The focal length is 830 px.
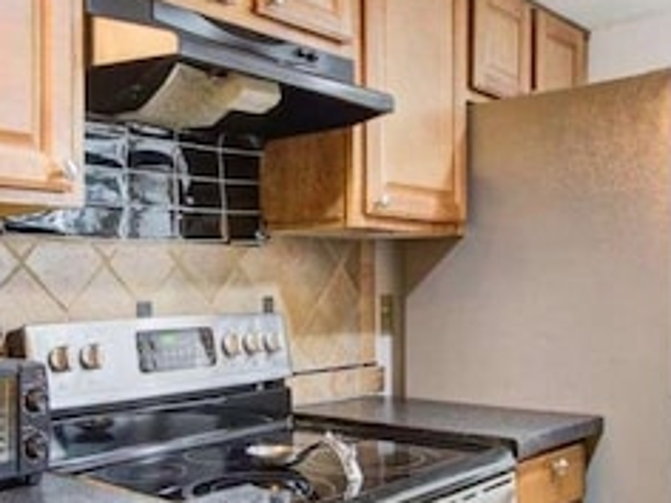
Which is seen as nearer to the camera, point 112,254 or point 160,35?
point 160,35

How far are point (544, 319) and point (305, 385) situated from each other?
658 millimetres

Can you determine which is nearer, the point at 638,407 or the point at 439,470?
the point at 439,470

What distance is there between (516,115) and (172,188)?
992mm

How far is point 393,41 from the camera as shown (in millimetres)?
2201

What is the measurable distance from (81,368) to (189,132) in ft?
2.18

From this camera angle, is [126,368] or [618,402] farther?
[618,402]

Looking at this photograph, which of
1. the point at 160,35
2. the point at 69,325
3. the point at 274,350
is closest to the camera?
the point at 160,35

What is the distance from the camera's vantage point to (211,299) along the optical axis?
2.08m

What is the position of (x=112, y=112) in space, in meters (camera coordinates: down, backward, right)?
(-0.30, -1.74, -0.49)

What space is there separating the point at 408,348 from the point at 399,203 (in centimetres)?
60

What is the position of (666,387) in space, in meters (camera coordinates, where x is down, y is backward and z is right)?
(0.33, -2.13, 0.76)

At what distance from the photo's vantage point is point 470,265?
248 centimetres

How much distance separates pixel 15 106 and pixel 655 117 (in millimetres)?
1530

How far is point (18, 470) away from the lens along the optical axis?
1.28 metres

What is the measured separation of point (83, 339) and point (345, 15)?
38.8 inches

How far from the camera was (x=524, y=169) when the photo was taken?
7.80 feet

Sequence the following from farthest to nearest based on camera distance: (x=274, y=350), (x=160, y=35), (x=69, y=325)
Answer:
(x=274, y=350)
(x=69, y=325)
(x=160, y=35)

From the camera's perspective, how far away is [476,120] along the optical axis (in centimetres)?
246

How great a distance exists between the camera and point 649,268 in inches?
84.9

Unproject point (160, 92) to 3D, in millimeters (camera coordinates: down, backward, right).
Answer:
(-320, -1639, -358)

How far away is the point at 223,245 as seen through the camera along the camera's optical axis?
2118 millimetres

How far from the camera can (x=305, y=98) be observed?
72.0 inches
